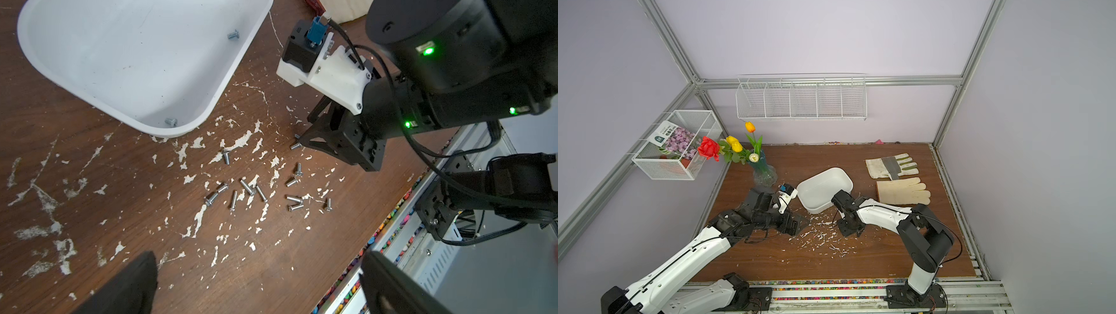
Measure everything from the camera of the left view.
the loose screws seen at <253, 189> along-axis offset from the jaw tips: 6.0 inches.
